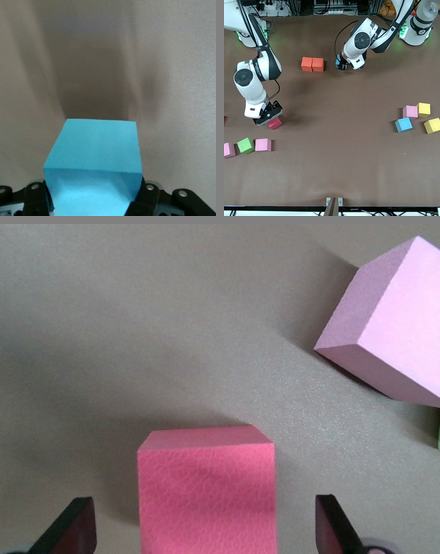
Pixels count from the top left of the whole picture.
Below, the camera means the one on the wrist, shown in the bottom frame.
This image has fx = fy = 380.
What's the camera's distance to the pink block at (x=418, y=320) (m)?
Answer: About 0.169 m from the camera.
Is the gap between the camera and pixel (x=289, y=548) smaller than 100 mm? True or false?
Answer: False
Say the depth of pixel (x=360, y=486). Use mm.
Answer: About 234 mm from the camera.
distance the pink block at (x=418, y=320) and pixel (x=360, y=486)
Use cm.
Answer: Around 11.3 cm, point to point.
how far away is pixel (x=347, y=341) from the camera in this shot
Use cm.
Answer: I'd say 18.0 cm.
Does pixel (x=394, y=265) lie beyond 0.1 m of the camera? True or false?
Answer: True
